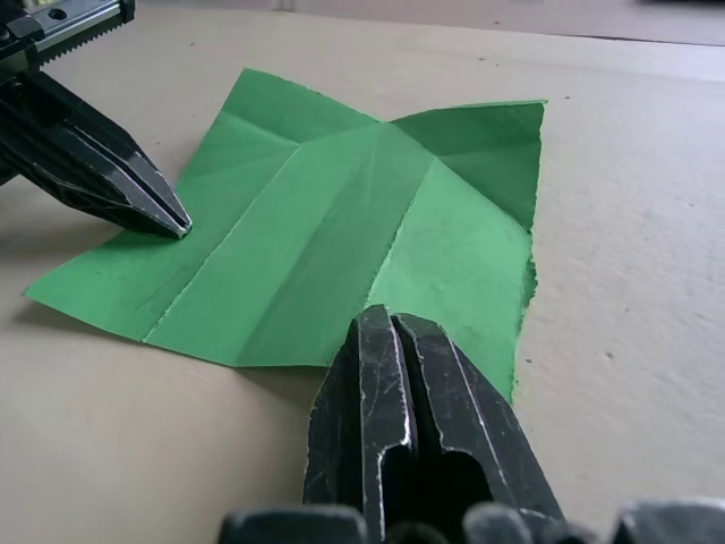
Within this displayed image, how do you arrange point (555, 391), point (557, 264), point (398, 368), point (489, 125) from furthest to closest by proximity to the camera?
1. point (489, 125)
2. point (557, 264)
3. point (555, 391)
4. point (398, 368)

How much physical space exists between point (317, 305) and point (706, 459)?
3.62 inches

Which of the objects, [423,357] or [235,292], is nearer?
[423,357]

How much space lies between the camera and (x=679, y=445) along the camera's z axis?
89mm

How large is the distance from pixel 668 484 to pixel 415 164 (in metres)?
0.116

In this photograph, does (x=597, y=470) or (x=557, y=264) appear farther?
(x=557, y=264)

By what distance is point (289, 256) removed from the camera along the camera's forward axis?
14.1 centimetres

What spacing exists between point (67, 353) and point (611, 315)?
0.501 feet

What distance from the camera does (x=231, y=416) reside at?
10.8 cm

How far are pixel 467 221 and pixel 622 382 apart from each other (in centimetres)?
6.1

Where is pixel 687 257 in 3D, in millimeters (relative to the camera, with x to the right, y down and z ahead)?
(92, -3, 124)

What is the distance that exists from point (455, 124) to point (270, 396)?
117 mm

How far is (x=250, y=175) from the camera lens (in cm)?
17.5

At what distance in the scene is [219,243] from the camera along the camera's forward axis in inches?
5.92

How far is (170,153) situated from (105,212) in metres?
0.065

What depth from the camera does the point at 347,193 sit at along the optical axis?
157 millimetres

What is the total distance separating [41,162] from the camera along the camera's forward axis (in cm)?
14.7

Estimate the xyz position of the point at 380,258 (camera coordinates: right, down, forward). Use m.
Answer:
(0.005, -0.003, 0.129)

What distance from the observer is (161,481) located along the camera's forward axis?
98 mm

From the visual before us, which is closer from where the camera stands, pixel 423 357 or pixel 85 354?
pixel 423 357

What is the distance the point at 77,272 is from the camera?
0.149 metres

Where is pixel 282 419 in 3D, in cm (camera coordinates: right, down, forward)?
(-1.9, 3.6, 10.6)

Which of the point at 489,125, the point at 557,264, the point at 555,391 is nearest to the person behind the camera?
the point at 555,391
